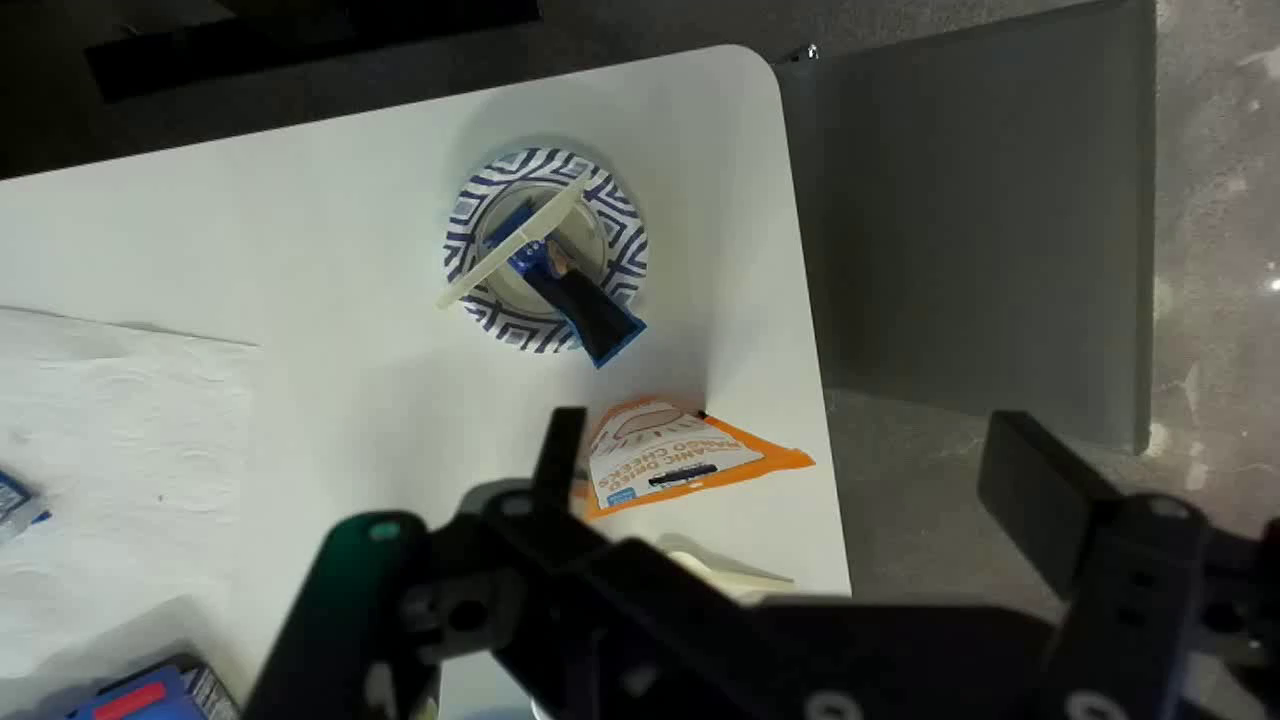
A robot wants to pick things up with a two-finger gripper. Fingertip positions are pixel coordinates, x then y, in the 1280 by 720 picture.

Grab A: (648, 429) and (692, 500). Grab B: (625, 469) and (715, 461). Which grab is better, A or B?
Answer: A

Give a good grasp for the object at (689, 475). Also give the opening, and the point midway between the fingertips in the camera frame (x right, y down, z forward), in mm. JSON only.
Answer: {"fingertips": [[671, 512], [707, 411]], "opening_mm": 76, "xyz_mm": [31, 69, 506]}

